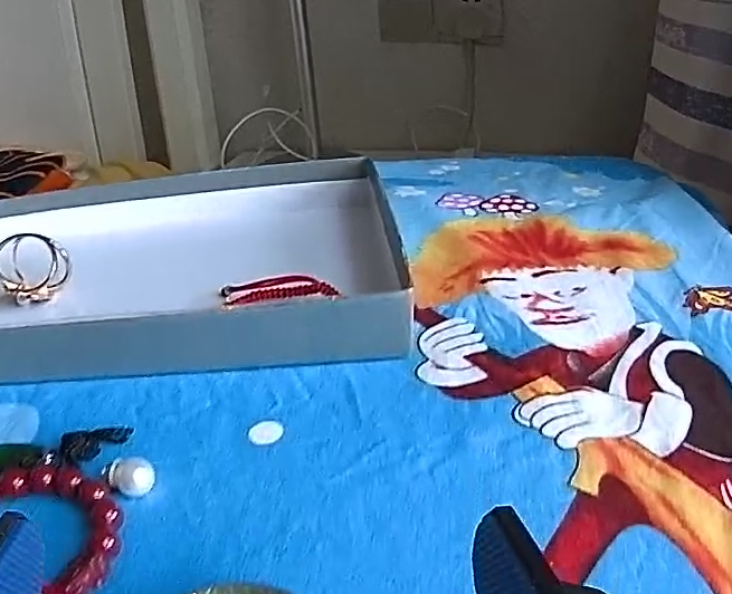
The nearer to the camera, of the surface at <63, 61> and the surface at <664, 535>, is the surface at <664, 535>.
In the real scene, the surface at <345, 495> and the surface at <431, 515> are separated by 3.0 centimetres, point to point.
By my estimate, the surface at <431, 515> is 21.2 centimetres from the camera.
The distance separating the surface at <326, 76> and the surface at <664, 535> is roughly 87.5 centimetres.
In terms of distance to the camera, between the surface at <326, 76> and the surface at <256, 355> the larger belongs to the surface at <326, 76>.
The estimated depth of the surface at <345, 495> from the camera is 22.1 centimetres.
The depth of the surface at <730, 486> is 21.5 centimetres.
